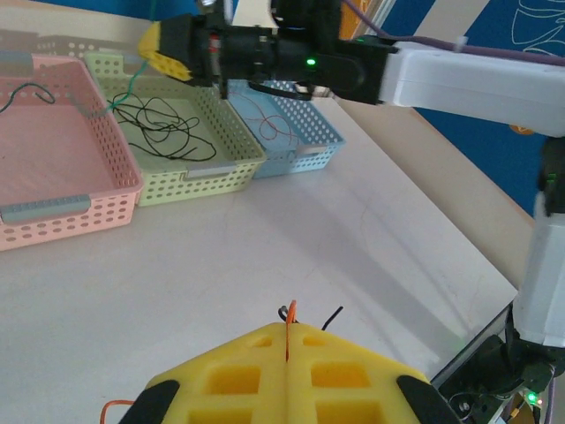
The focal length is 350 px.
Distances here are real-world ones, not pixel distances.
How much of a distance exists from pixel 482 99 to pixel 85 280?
1.542 ft

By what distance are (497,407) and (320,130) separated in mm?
572

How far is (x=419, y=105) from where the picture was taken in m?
0.36

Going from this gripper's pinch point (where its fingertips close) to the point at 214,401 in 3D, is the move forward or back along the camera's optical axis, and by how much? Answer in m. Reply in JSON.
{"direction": "back", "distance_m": 0.034}

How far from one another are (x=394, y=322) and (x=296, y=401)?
1.771 ft

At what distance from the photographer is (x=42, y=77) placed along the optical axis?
1.726ft

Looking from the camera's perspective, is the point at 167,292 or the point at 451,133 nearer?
the point at 167,292

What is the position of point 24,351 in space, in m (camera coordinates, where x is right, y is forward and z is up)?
(-0.254, 0.338, -0.137)

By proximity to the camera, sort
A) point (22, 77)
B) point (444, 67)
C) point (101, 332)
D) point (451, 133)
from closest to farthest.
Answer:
point (444, 67) < point (101, 332) < point (22, 77) < point (451, 133)

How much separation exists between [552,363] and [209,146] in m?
0.61

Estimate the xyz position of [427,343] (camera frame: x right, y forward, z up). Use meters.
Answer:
(0.230, 0.547, -0.209)

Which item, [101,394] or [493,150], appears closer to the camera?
[101,394]

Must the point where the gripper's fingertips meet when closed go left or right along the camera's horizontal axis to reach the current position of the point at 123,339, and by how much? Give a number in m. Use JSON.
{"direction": "left", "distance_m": 0.178}

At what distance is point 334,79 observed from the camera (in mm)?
372

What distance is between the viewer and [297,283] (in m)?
0.53

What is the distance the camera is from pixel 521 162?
0.72 meters

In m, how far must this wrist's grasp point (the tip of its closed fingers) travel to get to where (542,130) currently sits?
0.35

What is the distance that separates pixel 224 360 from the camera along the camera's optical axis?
0.07 meters

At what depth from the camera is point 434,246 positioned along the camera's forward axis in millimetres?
735

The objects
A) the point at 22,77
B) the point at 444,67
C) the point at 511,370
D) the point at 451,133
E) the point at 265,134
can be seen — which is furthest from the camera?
the point at 451,133

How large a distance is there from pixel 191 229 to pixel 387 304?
33.8 centimetres

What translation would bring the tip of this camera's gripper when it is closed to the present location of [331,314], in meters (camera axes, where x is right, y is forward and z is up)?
(0.070, 0.418, -0.117)

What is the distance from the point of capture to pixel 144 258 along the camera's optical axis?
0.45 m

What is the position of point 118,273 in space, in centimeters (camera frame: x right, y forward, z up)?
(-20.3, 42.8, -7.7)

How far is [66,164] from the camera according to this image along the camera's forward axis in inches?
19.60

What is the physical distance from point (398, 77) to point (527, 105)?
119 millimetres

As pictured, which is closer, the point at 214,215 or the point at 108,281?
the point at 108,281
